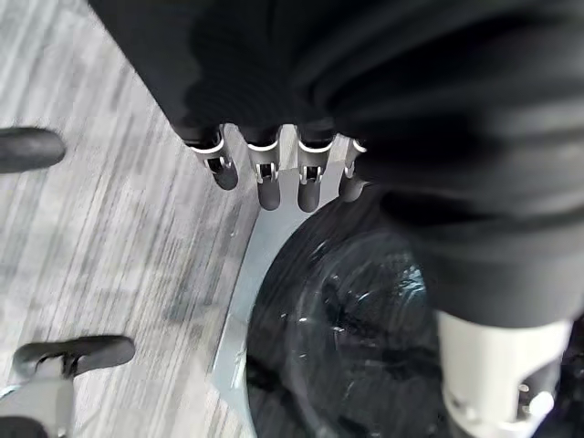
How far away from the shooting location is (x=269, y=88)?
0.229 ft

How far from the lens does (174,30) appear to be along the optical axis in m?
0.06

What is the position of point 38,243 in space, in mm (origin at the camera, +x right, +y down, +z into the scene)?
(-434, 12, 479)

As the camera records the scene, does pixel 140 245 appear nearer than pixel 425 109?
No

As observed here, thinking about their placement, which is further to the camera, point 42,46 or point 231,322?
point 231,322

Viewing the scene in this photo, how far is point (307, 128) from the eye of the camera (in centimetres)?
11.7

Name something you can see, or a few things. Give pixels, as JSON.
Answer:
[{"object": "door glass", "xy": [347, 338]}]

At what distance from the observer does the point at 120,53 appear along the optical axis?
0.49 m

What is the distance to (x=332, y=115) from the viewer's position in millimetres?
67

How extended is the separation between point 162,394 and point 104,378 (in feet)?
0.43

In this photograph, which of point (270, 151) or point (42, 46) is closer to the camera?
point (270, 151)

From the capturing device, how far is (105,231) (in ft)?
1.74

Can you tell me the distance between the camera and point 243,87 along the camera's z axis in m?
0.07

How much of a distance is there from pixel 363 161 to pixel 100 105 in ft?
1.93

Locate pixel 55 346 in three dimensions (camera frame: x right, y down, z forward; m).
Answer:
(-0.426, 0.194, 0.501)

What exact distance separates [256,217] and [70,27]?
46.2cm

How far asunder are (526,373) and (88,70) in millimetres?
649

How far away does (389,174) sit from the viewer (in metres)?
0.07
